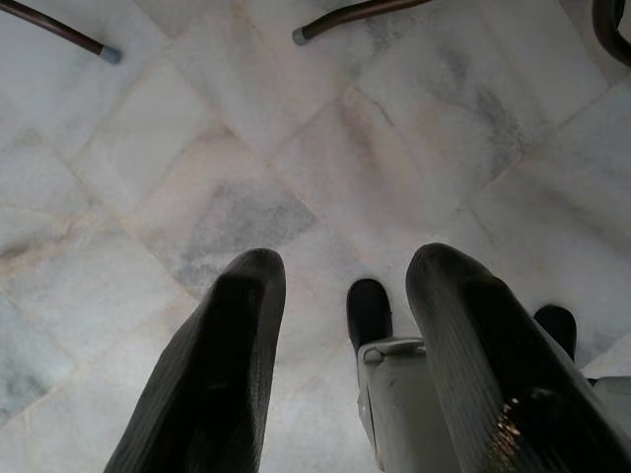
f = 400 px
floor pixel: (297, 147)
